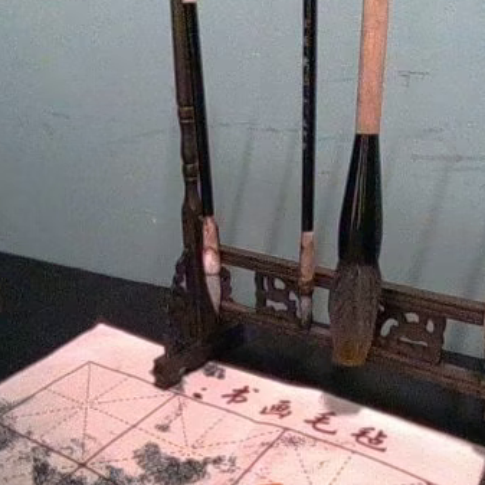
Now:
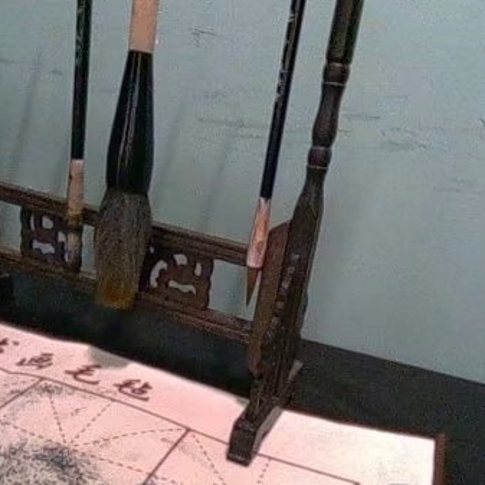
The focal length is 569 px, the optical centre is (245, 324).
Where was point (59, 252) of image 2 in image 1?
[291, 309]
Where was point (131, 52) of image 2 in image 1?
[358, 136]
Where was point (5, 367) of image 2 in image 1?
[251, 417]
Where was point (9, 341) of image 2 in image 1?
[250, 389]
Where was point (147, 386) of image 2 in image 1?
[382, 435]
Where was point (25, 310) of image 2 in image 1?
[258, 353]
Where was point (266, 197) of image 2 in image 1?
out of view
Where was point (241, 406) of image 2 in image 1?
[479, 457]
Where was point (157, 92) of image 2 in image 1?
hidden
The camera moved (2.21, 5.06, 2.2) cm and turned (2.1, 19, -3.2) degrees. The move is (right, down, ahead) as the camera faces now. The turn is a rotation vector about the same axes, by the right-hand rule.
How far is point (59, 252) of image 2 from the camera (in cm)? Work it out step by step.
In image 1: (291, 309)
Lens distortion: small
With the camera's turn undone = (291, 309) rotated by (-2.1, -19, 3.2) degrees = (99, 327)
Disparity in y = 327 − 252 = 75 px
Pixels from centre = 327 − 324 = 3 px
Depth = (focal length × move down − pixels from centre × move ahead) ÷ disparity = (569 × 5.06 − 3 × 2.2) ÷ 75 = (2879.14 − 6.6) ÷ 75 = 2872.54 ÷ 75 = 38.3 cm
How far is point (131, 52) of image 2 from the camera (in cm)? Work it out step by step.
In image 1: (358, 136)
Lens distortion: small
With the camera's turn undone = (358, 136) rotated by (-2.1, -19, 3.2) degrees = (177, 162)
Disparity in y = 162 − 52 = 110 px
Pixels from centre = 162 − 324 = -162 px
Depth = (focal length × move down − pixels from centre × move ahead) ÷ disparity = (569 × 5.06 − (-162) × 2.2) ÷ 110 = (2879.14 − (-356.4)) ÷ 110 = 3235.54 ÷ 110 = 29.4 cm
